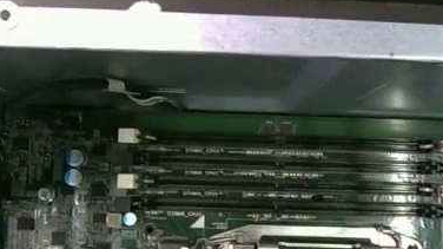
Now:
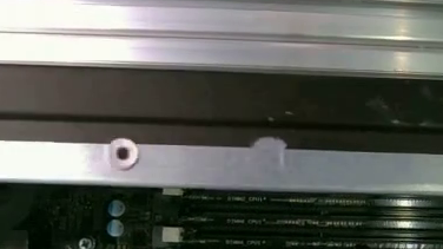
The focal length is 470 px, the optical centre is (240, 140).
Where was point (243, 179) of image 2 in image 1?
[119, 40]
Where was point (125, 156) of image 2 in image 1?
[7, 19]
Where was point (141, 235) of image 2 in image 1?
[100, 186]
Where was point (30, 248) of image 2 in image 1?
out of view
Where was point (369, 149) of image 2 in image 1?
[241, 12]
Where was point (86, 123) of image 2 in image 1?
out of view
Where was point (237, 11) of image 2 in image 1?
out of view
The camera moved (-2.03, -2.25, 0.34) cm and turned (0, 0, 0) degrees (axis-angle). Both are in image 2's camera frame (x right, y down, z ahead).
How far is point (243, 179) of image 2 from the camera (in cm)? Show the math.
Same point in image 1: (119, 40)
Lens distortion: small
Corrected for the turn = (119, 40) rotated by (0, 0, 0) degrees = (119, 40)
Parallax in y = 40 − 179 = -139 px
Pixels from centre = 40 − 140 = -100 px
Depth = (focal length × move down − pixels from centre × move ahead) ÷ parallax = (470 × (-2.25) − (-100) × 0.34) ÷ (-139) = (-1057.5 − (-34)) ÷ (-139) = -1023.5 ÷ (-139) = 7.4 cm
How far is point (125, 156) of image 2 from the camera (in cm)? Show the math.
Same point in image 1: (7, 19)
Lens distortion: small
Corrected for the turn = (7, 19) rotated by (0, 0, 0) degrees = (7, 19)
Parallax in y = 19 − 156 = -137 px
Pixels from centre = 19 − 140 = -121 px
Depth = (focal length × move down − pixels from centre × move ahead) ÷ parallax = (470 × (-2.25) − (-121) × 0.34) ÷ (-137) = (-1057.5 − (-41.14)) ÷ (-137) = -1016.36 ÷ (-137) = 7.4 cm
